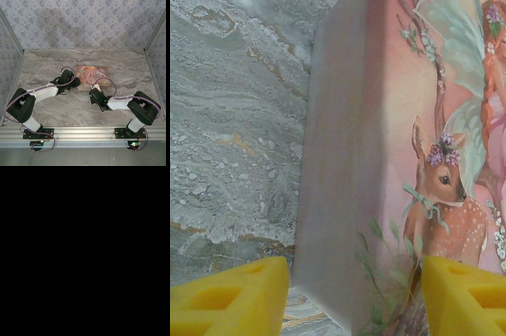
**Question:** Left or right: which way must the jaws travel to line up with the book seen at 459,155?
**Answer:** Should be right.

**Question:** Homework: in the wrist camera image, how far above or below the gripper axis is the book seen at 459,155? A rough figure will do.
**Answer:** Approximately 0.03 m up.

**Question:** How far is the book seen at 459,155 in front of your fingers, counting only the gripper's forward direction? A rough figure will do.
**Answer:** Around 0.03 m forward.

